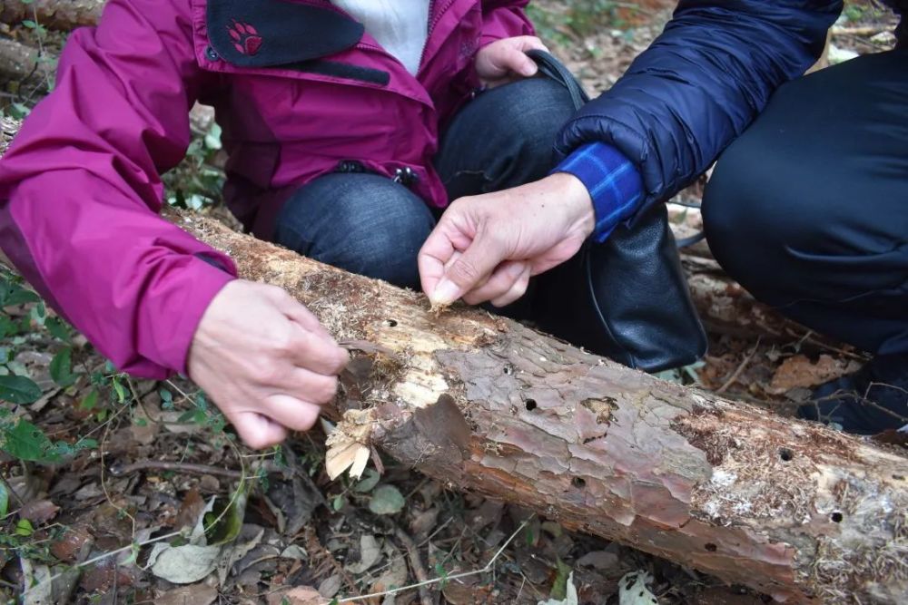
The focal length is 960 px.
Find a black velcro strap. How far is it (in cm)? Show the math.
Location: (342, 71)
Edges: (281, 65), (390, 78)
Span in the image = √((390 - 281)² + (78 - 65)²) = 110 px
True span ≈ 8.6 cm
Depth = focal length · true span / span in the image = 960 · 8.6 / 110 = 75.1 cm
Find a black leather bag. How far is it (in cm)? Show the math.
Location: (621, 285)
Edges: (537, 51), (651, 369)
Span in the image = √((651 - 537)² + (369 - 51)²) = 338 px
True span ≈ 27.9 cm
Depth = focal length · true span / span in the image = 960 · 27.9 / 338 = 79.2 cm
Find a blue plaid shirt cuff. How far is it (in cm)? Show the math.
Location: (606, 184)
Edges: (587, 143), (623, 220)
Span in the image = √((623 - 587)² + (220 - 143)²) = 85 px
True span ≈ 6.4 cm
Depth = focal length · true span / span in the image = 960 · 6.4 / 85 = 72.3 cm
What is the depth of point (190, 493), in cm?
78.0
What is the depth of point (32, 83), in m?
1.034
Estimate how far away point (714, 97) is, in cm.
75.8
